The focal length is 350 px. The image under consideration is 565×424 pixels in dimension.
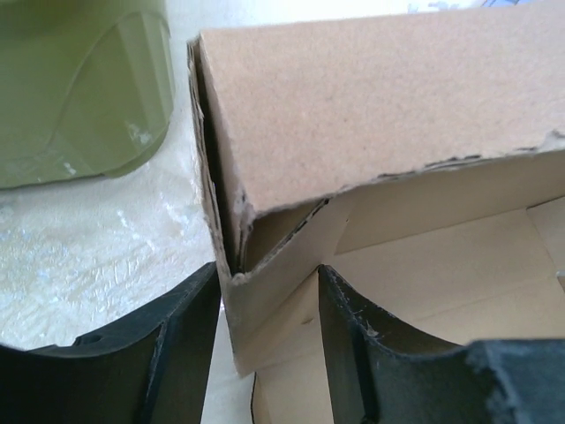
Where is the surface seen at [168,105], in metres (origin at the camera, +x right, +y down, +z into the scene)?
(-0.082, -0.074, 0.233)

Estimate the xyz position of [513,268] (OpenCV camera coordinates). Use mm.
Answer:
(180, 43, 273)

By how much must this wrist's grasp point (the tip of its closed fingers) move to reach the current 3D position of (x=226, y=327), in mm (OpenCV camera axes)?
(-33, 50, 79)

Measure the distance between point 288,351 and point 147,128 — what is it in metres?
0.172

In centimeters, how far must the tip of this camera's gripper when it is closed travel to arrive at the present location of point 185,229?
11.9

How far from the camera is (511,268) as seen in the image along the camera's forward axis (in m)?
0.273

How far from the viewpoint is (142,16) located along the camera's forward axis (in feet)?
0.522

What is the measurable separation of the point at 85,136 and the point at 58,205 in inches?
3.16

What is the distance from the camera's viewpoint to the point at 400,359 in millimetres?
48

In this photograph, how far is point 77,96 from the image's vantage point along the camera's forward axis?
16.0 cm

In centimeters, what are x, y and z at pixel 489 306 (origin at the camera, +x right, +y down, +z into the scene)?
(15.3, 6.9, 25.8)

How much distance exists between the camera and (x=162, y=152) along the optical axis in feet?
0.872

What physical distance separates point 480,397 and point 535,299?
11.54 inches

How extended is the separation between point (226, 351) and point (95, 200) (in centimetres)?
14.0

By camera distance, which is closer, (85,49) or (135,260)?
(85,49)

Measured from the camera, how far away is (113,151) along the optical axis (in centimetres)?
21.4

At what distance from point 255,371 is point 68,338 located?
11.8 cm

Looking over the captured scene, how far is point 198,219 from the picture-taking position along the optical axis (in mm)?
250

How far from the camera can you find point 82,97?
16.3 cm

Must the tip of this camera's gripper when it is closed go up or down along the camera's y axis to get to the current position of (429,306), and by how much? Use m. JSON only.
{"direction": "down", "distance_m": 0.043}

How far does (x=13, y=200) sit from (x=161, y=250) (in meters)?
0.108

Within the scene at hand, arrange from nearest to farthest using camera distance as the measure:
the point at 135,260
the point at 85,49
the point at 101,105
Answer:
1. the point at 85,49
2. the point at 101,105
3. the point at 135,260

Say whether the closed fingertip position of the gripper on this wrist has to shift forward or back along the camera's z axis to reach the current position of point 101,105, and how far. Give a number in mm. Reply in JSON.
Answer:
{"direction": "forward", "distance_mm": 27}

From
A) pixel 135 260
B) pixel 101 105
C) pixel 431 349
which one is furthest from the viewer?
pixel 135 260

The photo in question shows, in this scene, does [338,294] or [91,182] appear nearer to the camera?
[338,294]

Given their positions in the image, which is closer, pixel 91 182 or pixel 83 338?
pixel 83 338

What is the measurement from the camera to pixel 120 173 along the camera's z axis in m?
0.248
